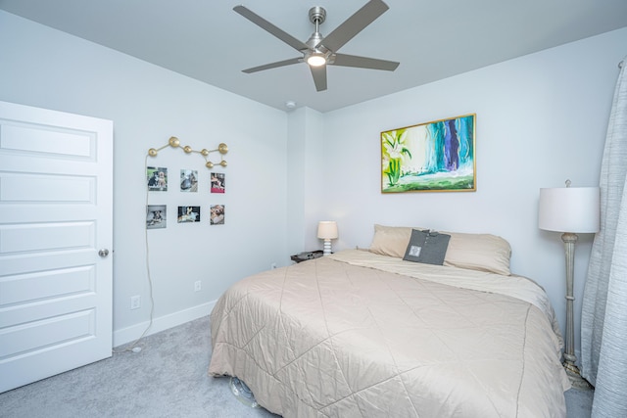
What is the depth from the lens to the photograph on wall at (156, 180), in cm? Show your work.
Edge pixels: (157, 167), (157, 191)
Physical size across the view ≈ 24.2 cm
Apparent size = 191 − 167 = 24 px
Focal length ≈ 260 px
Depth = focal length × physical size ÷ apparent size = 260 × 24.2 ÷ 24 = 262.2 cm
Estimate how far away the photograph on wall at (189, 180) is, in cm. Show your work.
Edge pixels: (188, 169), (188, 192)
Physical size across the view ≈ 24.1 cm
Apparent size = 192 − 169 = 23 px
Depth = focal length × physical size ÷ apparent size = 260 × 24.1 ÷ 23 = 272.4 cm
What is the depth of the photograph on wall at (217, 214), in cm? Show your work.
Edge pixels: (217, 204), (217, 224)
Physical size across the view ≈ 24.1 cm
Apparent size = 224 − 204 = 20 px
Depth = focal length × physical size ÷ apparent size = 260 × 24.1 ÷ 20 = 313.3 cm
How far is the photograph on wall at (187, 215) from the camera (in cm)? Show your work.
Edge pixels: (177, 214), (200, 214)
Physical size across the view ≈ 24.5 cm
Apparent size = 200 − 177 = 23 px
Depth = focal length × physical size ÷ apparent size = 260 × 24.5 ÷ 23 = 277.0 cm
